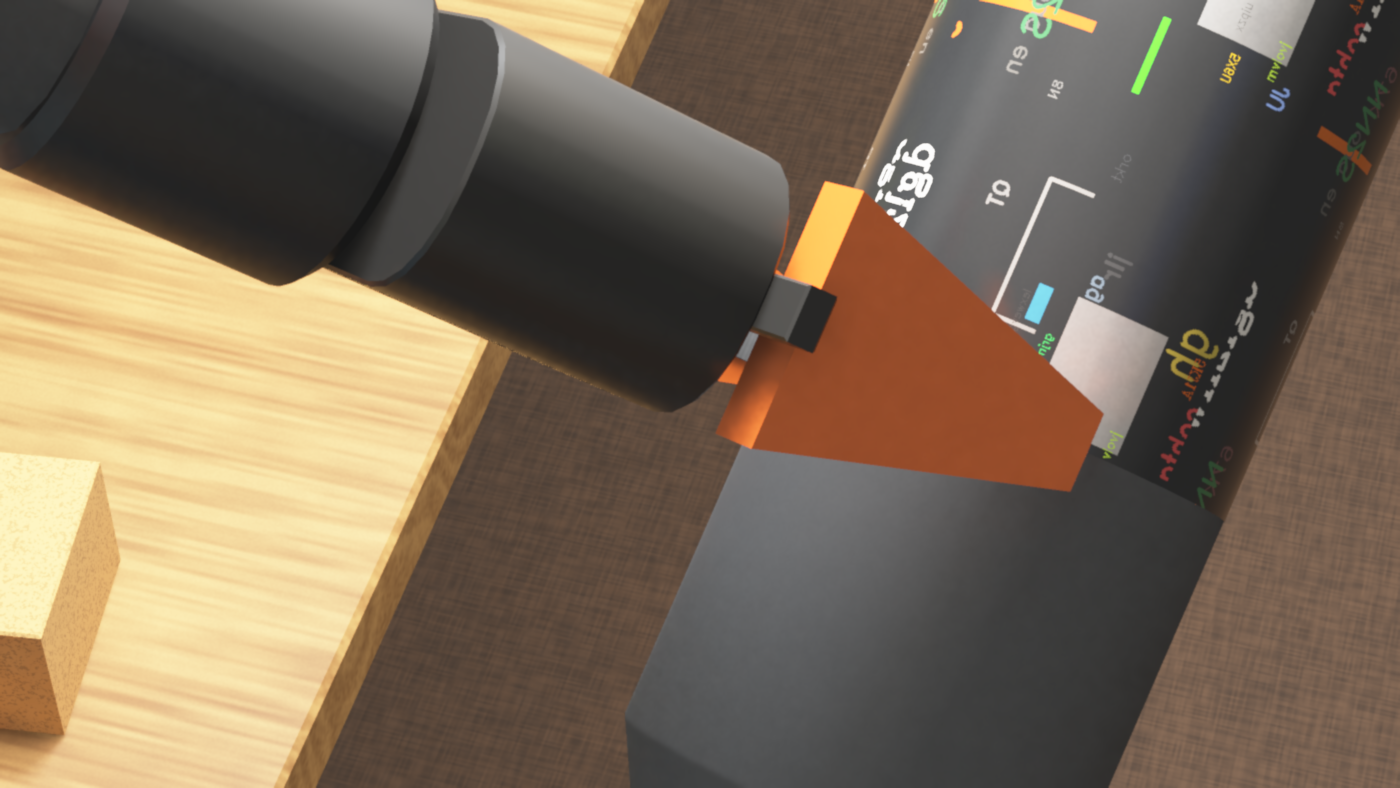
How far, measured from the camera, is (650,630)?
6.366 ft

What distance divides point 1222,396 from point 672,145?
0.121 m

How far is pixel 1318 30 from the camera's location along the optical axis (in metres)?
0.582

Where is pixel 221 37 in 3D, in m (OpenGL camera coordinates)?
(-0.074, 0.055, -0.515)

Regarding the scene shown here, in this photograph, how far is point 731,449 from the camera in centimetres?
203.4

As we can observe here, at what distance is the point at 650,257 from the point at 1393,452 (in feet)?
5.143

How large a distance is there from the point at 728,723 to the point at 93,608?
15.21 inches

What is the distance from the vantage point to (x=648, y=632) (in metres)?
1.939

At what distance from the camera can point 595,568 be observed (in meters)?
1.972

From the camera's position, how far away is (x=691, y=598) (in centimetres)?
60.6

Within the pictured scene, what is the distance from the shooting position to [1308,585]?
196.1 cm

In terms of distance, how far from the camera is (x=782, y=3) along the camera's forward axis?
2.309m

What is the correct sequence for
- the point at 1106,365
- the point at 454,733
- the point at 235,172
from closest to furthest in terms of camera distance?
the point at 235,172
the point at 1106,365
the point at 454,733

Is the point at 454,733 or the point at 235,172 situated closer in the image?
the point at 235,172

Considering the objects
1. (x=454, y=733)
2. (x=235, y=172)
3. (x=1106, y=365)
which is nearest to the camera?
(x=235, y=172)

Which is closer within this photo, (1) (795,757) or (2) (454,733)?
(1) (795,757)

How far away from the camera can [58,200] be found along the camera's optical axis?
41.49 inches

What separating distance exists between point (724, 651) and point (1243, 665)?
137.1cm

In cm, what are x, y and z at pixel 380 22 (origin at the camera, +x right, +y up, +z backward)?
(-5.1, 5.9, -53.0)

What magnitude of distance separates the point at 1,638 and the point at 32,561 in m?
0.025

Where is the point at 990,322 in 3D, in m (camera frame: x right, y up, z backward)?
(0.048, 0.012, -0.552)

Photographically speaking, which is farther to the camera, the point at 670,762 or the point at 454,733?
the point at 454,733

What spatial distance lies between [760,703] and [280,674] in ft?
1.208
